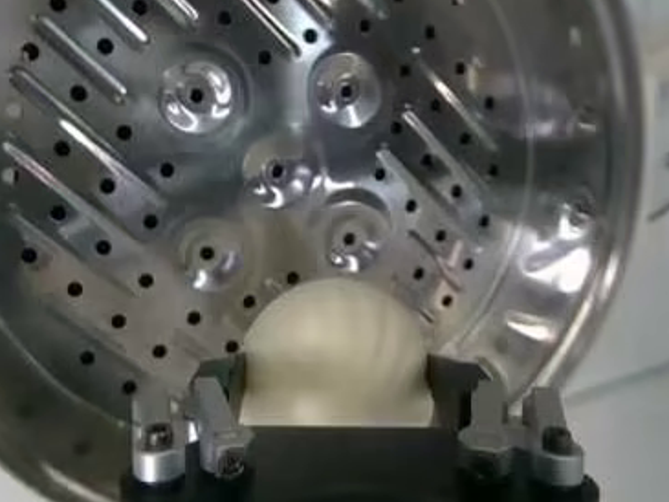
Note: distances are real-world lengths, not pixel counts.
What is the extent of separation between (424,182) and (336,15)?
94 millimetres

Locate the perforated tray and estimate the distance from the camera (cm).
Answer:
[85,127], 25.3 cm

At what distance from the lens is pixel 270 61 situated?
0.897 ft

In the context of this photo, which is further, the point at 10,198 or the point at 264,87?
the point at 264,87

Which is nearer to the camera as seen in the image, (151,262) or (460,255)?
(151,262)

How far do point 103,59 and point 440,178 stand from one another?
0.570 ft

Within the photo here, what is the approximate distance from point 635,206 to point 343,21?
0.157 meters

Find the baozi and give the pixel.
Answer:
[338,352]

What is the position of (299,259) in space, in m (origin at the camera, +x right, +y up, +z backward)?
(-0.018, -0.004, -0.299)

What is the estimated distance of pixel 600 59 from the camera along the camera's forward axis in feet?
0.872

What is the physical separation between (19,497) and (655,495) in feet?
1.500

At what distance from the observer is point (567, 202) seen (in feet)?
0.989

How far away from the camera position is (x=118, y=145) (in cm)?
25.9

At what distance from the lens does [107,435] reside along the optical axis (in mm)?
260

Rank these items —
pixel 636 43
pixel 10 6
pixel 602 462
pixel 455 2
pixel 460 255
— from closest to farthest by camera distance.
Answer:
pixel 10 6
pixel 636 43
pixel 455 2
pixel 460 255
pixel 602 462

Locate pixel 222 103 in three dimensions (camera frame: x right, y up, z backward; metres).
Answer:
(-0.051, 0.067, -0.270)

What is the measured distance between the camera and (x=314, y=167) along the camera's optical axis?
29.2 cm

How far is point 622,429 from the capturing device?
0.520m

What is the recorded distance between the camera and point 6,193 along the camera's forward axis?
246 millimetres
